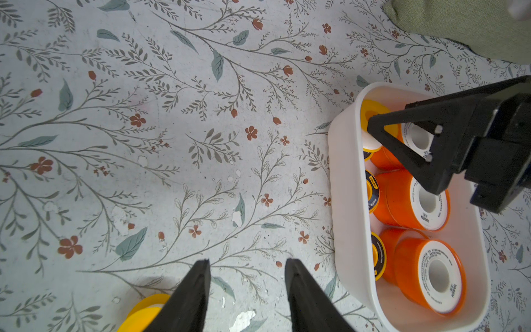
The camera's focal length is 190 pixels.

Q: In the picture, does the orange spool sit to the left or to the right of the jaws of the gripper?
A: right
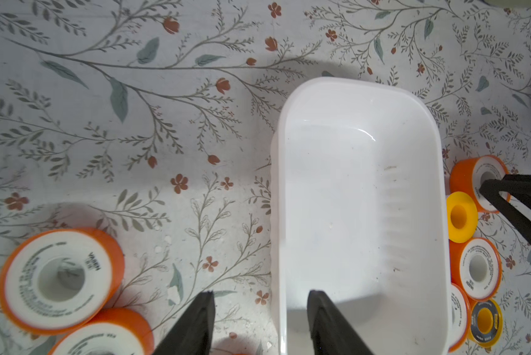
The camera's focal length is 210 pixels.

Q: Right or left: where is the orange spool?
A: left
